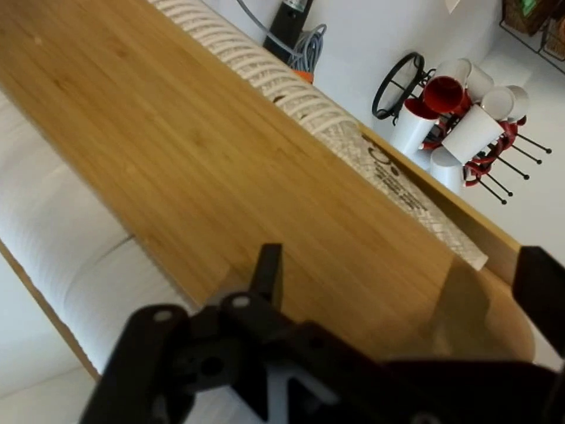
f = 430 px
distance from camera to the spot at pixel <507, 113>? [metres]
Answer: About 0.920 metres.
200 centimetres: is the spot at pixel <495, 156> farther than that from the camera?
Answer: Nope.
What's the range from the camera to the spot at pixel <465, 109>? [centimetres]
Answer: About 97.2 centimetres.
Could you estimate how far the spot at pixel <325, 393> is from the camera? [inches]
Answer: About 3.1 inches.
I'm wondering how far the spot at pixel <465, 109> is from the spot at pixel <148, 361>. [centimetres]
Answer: About 102.4 centimetres.
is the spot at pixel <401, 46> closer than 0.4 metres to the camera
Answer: Nope.
